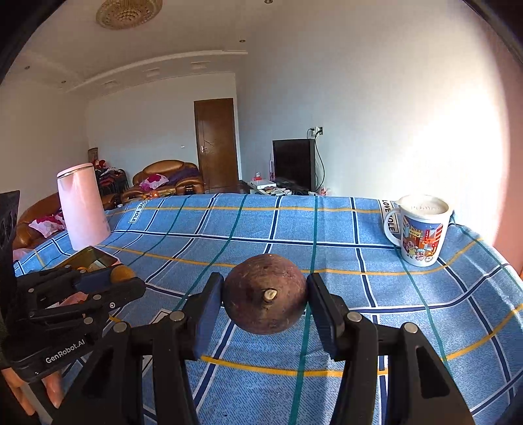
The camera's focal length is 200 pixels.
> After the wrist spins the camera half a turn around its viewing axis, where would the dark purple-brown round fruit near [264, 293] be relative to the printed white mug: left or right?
right
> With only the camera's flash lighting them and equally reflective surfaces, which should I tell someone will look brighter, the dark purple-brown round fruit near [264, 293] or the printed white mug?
the dark purple-brown round fruit
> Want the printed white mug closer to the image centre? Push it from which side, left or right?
right
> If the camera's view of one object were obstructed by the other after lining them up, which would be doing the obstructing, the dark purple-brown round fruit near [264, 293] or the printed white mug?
the dark purple-brown round fruit
